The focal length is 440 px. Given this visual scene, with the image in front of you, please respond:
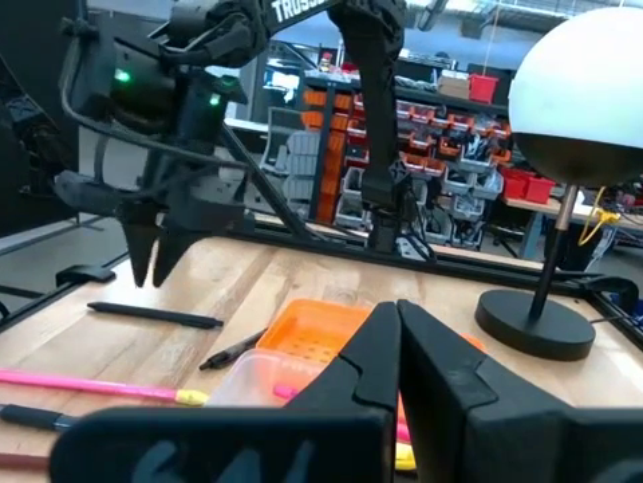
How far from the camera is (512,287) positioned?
743 millimetres

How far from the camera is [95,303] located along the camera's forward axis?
49.4 centimetres

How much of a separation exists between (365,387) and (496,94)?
8.797 feet

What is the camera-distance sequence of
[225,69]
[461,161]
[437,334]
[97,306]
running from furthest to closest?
[461,161], [97,306], [225,69], [437,334]

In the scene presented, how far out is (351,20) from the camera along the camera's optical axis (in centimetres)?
54.4

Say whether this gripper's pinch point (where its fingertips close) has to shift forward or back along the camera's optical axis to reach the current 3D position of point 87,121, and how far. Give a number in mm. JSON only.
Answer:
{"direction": "forward", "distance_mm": 227}

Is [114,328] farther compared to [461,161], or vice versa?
[461,161]

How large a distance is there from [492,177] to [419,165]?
1.357 ft

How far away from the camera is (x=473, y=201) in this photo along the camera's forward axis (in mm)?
2405

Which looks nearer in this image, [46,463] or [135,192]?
[46,463]

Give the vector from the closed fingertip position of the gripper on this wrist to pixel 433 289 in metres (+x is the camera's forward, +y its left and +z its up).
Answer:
(0.575, -0.162, -0.058)

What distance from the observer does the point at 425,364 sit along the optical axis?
0.074m

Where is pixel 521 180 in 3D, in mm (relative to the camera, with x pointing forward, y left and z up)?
(2360, -1136, 345)

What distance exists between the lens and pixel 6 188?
2.685 meters

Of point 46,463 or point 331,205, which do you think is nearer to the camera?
point 46,463

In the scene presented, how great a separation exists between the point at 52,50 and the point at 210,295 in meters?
2.862

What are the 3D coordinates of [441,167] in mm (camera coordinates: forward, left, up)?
(2445, -694, 428)

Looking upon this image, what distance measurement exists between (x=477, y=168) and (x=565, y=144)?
79.20 inches

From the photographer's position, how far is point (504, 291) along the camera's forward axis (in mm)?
639

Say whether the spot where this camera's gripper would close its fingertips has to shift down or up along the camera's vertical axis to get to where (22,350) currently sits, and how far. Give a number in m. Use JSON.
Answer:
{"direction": "down", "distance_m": 0.079}

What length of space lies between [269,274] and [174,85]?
33.6 cm

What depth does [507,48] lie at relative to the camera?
4381 mm

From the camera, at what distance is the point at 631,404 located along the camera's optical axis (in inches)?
17.08

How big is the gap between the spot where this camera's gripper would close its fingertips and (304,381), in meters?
0.276

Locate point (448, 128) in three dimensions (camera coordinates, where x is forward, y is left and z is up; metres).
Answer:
(2.401, -0.721, 0.642)

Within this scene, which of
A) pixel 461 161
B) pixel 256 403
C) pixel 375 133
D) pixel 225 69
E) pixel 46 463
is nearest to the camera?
pixel 46 463

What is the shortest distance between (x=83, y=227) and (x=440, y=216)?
103.93 inches
